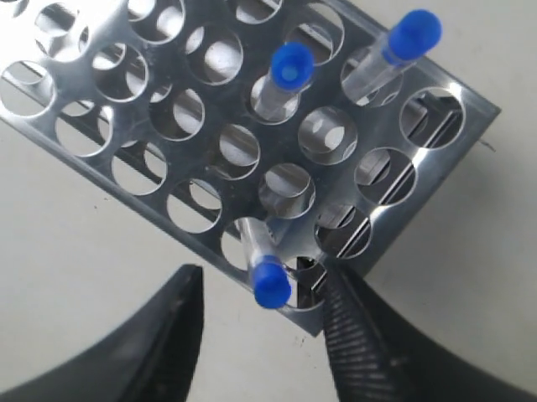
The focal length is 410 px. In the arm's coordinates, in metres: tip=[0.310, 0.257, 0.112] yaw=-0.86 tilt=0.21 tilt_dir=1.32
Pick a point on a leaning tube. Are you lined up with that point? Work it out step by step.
Leaning tube: pixel (262, 252)
Going straight down, the gripper lands at: (266, 287)
Error right in the image ≈ -0.003 m
Error up in the image ≈ 0.005 m
Image right, in the arm's axes = (cos(yaw), sin(yaw)) = (cos(-0.86), sin(-0.86)) = (0.652, -0.758)
Image up, in the arm's axes = (-sin(yaw), cos(yaw)) = (0.758, 0.652)
Move = error right × image right + error up × image up = -0.003 × (0.652, -0.758) + 0.005 × (0.758, 0.652) = (0.002, 0.006) m
Goal = tip + move = (0.310, 0.257) + (0.002, 0.006) = (0.312, 0.263) m
Distance to move = √(0.002² + 0.006²) = 0.006 m
Lined up (within 0.02 m)? 0.006 < 0.02, so yes
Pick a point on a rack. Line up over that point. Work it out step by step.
Rack: pixel (101, 160)
Going straight down, the gripper lands at: (266, 287)
Error right in the image ≈ -0.068 m
Error up in the image ≈ 0.031 m
Image right, in the arm's axes = (cos(yaw), sin(yaw)) = (cos(-0.86), sin(-0.86)) = (0.652, -0.758)
Image up, in the arm's axes = (-sin(yaw), cos(yaw)) = (0.758, 0.652)
Move = error right × image right + error up × image up = -0.068 × (0.652, -0.758) + 0.031 × (0.758, 0.652) = (-0.021, 0.072) m
Goal = tip + move = (0.310, 0.257) + (-0.021, 0.072) = (0.289, 0.329) m
Distance to move = √((-0.021)² + 0.072²) = 0.075 m
Lined up before moving (within 0.02 m)? 0.075 ≥ 0.02, so no
